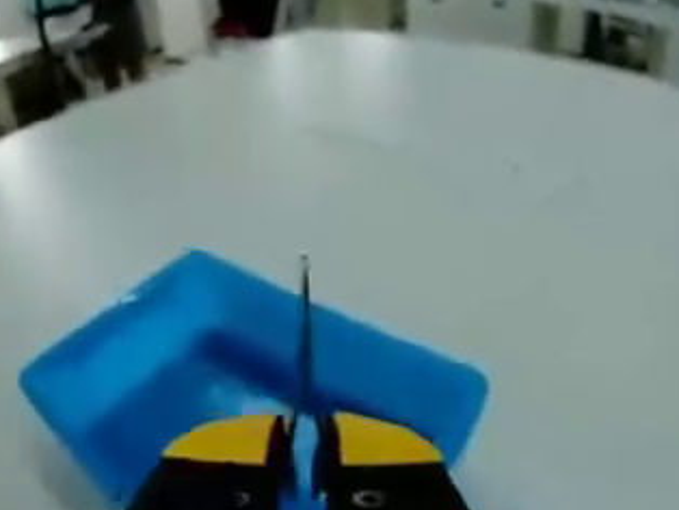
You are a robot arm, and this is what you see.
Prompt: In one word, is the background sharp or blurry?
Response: Blurry

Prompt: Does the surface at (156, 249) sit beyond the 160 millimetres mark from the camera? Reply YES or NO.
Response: YES

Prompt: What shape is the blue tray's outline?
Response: Rectangular with rounded corners

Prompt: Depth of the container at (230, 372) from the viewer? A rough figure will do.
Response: 241 millimetres

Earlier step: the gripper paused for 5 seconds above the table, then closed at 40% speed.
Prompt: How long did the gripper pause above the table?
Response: 5 seconds

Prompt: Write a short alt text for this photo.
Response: Gripper holding a thin pointed object over a blue tray

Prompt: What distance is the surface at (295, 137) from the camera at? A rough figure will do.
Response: 504 millimetres

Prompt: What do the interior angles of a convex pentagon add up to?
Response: The interior angles of a convex pentagon add up to 540 degrees.

